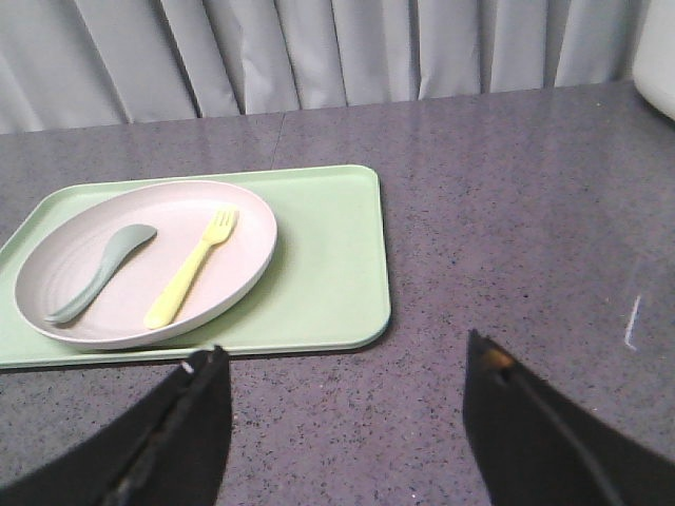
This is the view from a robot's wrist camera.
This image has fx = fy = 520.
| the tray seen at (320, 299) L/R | left |
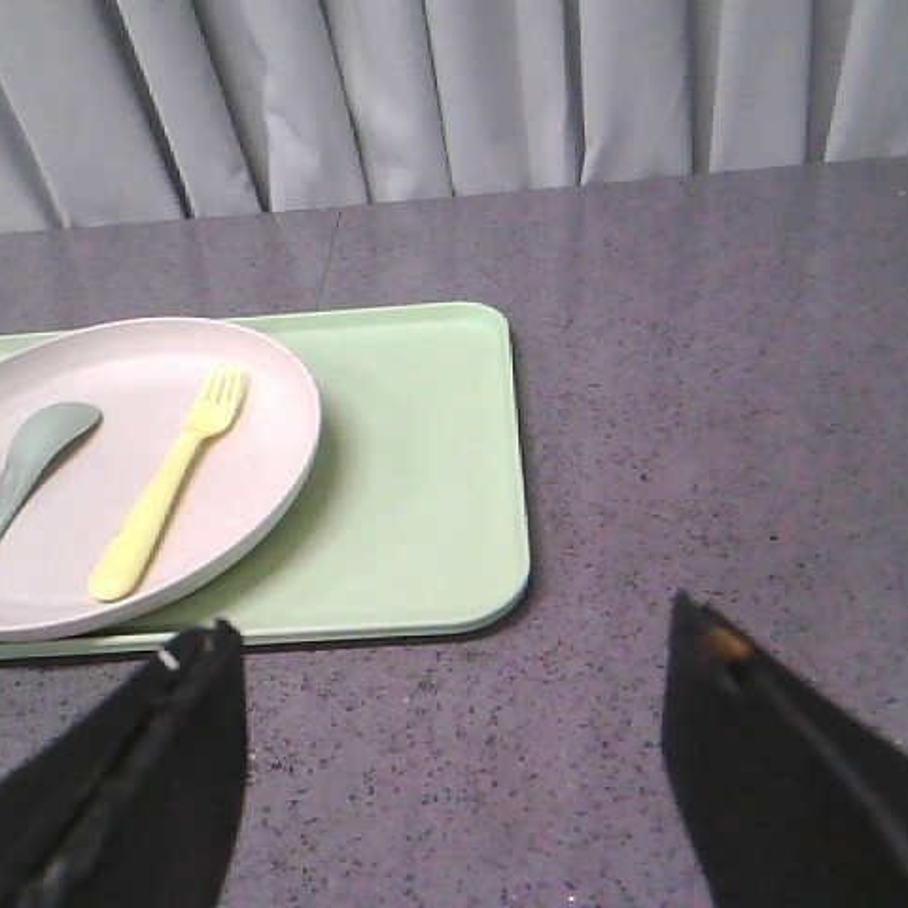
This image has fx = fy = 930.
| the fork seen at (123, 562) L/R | left |
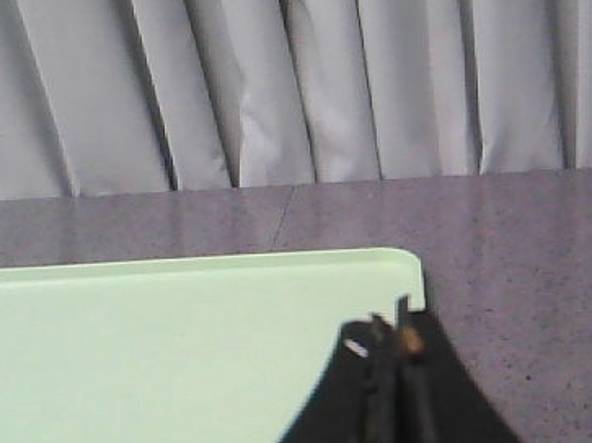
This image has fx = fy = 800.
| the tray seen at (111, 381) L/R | left |
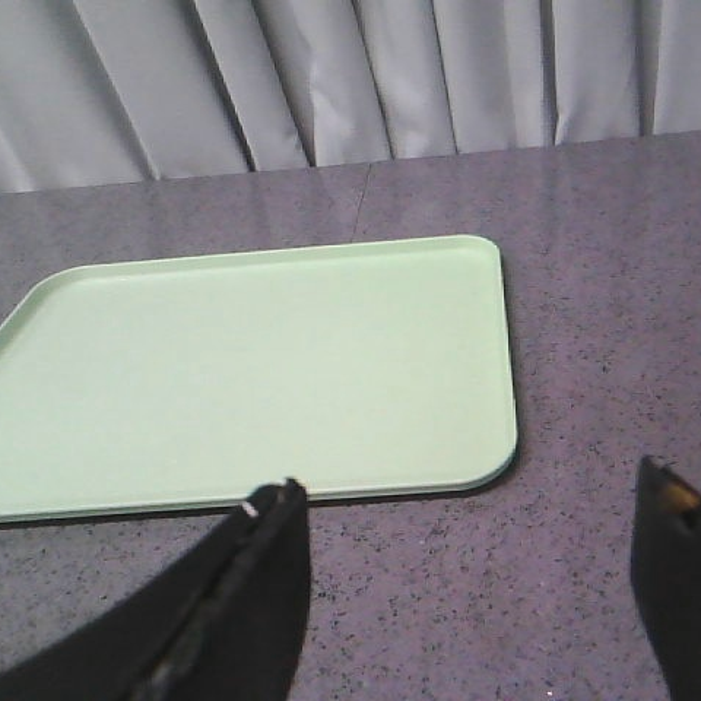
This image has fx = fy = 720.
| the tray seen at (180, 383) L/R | left |
